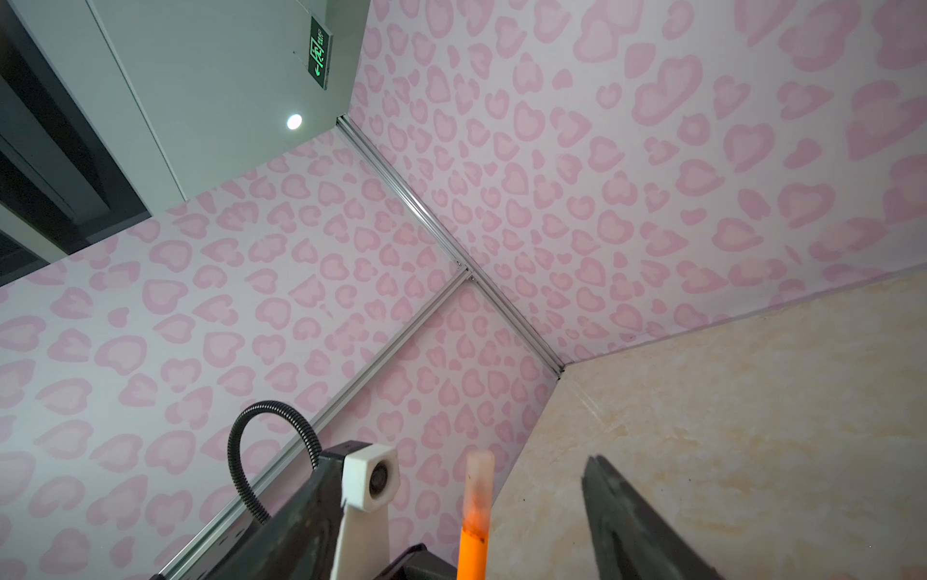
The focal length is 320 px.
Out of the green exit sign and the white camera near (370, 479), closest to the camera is the white camera.
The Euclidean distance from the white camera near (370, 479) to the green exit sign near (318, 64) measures 237.9 cm.
